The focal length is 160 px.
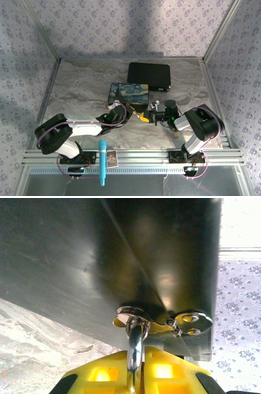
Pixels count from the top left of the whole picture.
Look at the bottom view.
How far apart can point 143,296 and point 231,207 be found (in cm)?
64.6

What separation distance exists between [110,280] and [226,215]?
672 millimetres

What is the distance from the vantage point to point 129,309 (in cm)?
7.5

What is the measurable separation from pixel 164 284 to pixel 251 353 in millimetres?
681

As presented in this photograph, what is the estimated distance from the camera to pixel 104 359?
0.240 ft

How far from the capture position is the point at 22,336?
118 mm

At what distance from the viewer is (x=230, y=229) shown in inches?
24.28

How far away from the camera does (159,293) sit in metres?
0.06

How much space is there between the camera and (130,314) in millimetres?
75

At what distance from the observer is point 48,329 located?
0.14m

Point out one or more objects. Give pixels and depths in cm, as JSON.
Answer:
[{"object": "metal hasp", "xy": [163, 324], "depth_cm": 8.0}]

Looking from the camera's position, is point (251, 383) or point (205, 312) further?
point (251, 383)

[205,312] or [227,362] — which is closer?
[205,312]

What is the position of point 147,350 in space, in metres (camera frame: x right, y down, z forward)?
(0.008, 0.028, 0.084)

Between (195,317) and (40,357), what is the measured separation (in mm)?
131

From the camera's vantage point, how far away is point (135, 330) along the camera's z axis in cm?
6.5

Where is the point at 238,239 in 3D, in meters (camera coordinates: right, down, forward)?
(0.434, -0.232, 0.646)

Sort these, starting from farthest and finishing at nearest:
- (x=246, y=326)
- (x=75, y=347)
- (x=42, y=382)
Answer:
(x=246, y=326) → (x=75, y=347) → (x=42, y=382)
